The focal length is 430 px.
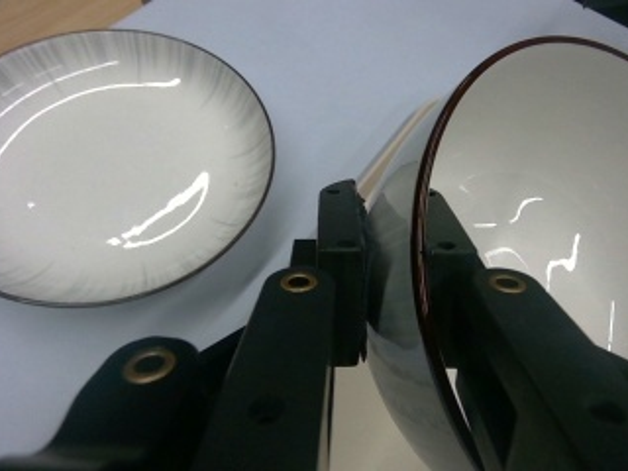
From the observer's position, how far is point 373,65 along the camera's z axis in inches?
13.28

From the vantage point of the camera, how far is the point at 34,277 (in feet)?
0.722

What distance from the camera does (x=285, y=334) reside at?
64mm

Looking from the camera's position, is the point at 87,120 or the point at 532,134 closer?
the point at 532,134

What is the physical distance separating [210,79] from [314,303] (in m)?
0.246

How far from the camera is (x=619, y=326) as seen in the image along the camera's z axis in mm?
152

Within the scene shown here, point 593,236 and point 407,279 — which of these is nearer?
point 407,279

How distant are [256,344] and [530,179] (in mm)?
133

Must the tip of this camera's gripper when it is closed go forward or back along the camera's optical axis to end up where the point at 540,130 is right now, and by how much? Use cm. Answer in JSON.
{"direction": "forward", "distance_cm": 3.6}

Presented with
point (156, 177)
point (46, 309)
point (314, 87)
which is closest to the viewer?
point (46, 309)

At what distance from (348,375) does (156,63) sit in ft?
0.751

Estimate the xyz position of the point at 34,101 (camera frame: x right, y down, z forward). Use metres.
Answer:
(-0.167, -0.081, 0.268)

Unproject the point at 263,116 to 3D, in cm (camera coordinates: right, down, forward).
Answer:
(-3.0, -7.2, 26.0)

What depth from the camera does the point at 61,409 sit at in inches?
8.31

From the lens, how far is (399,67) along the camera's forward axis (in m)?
0.339

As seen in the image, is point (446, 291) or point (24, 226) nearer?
point (446, 291)

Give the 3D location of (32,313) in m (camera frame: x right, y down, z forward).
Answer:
(-0.144, 0.040, 0.230)

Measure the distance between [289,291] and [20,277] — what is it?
0.653 ft

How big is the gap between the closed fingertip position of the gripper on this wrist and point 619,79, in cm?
9.9

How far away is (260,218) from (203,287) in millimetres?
54

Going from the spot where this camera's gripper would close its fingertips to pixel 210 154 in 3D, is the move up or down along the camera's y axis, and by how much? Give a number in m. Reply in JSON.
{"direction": "up", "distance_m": 0.047}

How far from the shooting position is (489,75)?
11.7 centimetres

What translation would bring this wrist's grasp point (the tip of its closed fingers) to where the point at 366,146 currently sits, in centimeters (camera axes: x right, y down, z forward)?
(2.4, -5.9, 19.3)

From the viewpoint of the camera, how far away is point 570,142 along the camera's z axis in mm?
146

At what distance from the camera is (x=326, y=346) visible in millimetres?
61

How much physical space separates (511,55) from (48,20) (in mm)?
370

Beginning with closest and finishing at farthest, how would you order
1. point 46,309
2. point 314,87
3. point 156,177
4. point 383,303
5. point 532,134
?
point 383,303
point 532,134
point 46,309
point 156,177
point 314,87
